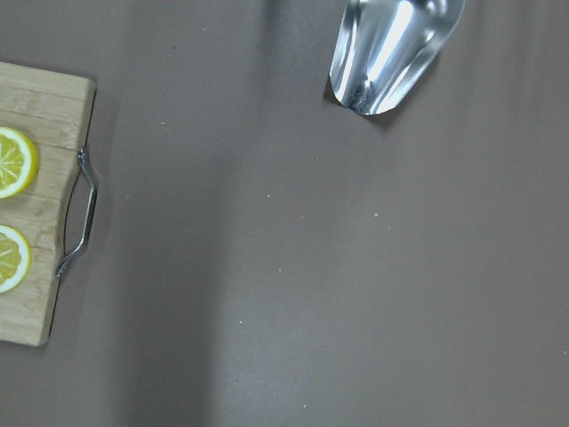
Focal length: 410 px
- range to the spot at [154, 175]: 37.8 centimeters
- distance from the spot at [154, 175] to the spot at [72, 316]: 14.7 centimeters
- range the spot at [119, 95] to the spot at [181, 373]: 26.1 centimeters
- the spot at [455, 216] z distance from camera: 38.8 centimeters
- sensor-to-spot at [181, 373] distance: 37.5 centimeters
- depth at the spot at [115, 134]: 37.8 centimeters
